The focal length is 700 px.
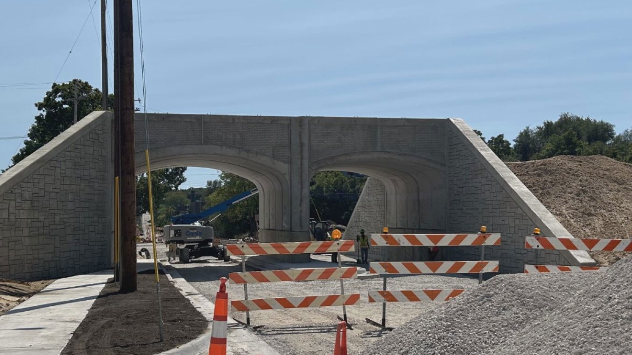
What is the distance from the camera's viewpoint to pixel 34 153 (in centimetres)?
2488

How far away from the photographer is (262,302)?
39.0ft

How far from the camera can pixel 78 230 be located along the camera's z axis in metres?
25.9

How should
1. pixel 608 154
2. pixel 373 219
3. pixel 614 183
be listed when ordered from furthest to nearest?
1. pixel 608 154
2. pixel 373 219
3. pixel 614 183

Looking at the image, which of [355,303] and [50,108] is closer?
[355,303]

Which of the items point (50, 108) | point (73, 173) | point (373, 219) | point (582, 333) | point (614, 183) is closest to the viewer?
point (582, 333)

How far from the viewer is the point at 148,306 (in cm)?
1363

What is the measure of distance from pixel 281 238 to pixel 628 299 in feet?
88.1

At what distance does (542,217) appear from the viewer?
23387mm

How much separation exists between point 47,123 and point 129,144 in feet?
132

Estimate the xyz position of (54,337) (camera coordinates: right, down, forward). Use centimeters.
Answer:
(-403, 247, 1056)

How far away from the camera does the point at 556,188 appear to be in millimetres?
29684

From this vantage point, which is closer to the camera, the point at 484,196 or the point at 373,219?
the point at 484,196

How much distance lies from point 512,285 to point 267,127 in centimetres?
2194

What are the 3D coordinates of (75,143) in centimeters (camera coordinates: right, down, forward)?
(-902, -128, 2588)

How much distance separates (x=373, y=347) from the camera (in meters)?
8.70

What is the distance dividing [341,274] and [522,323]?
4.65 metres

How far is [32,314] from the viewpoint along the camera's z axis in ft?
43.8

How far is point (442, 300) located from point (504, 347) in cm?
552

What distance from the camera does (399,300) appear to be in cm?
1197

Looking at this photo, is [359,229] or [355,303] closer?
[355,303]

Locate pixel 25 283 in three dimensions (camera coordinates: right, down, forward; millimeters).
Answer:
(-8952, 3263, 21167)

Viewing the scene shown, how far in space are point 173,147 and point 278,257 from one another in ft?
25.1
